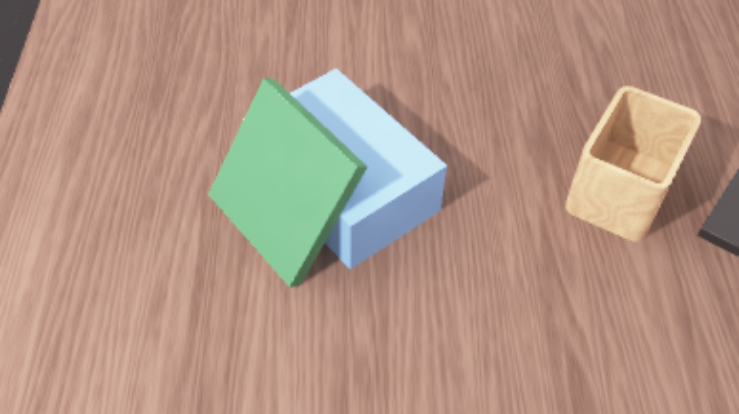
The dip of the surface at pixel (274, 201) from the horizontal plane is 55 deg.
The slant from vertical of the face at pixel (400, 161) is 90 deg.
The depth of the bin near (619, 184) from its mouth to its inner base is 0.060 metres.
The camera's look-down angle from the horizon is 52 deg.
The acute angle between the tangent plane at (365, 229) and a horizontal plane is 89 deg.
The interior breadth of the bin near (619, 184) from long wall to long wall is 0.056 metres.
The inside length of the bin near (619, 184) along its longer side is 0.082 metres.
